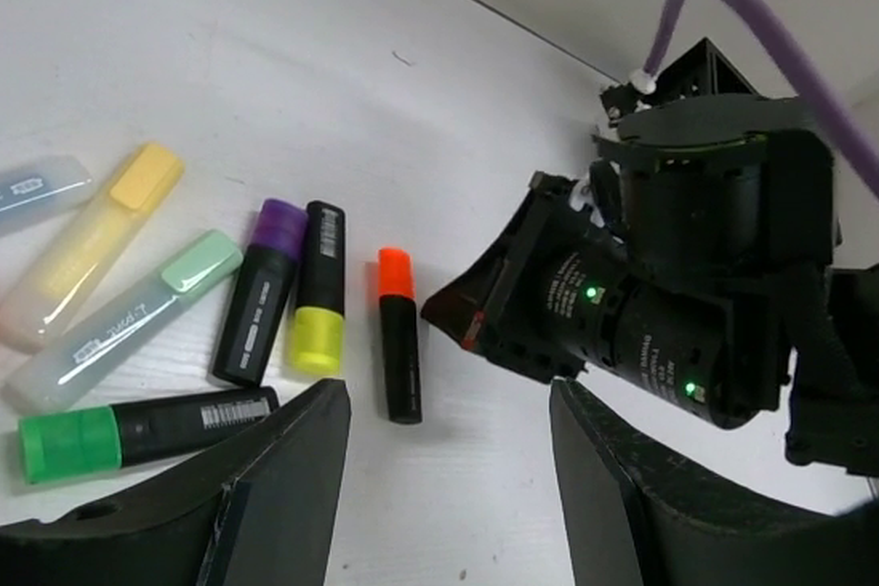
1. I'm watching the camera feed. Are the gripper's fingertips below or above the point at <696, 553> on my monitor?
Above
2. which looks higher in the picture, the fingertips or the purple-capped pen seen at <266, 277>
The purple-capped pen seen at <266, 277>
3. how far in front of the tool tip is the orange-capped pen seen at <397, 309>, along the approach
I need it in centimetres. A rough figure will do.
15
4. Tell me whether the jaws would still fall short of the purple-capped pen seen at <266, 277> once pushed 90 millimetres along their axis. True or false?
True
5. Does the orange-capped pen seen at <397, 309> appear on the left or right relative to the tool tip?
left
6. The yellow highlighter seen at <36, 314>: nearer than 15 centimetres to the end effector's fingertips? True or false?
False
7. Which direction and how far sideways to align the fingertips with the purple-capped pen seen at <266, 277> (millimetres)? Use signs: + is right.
-100
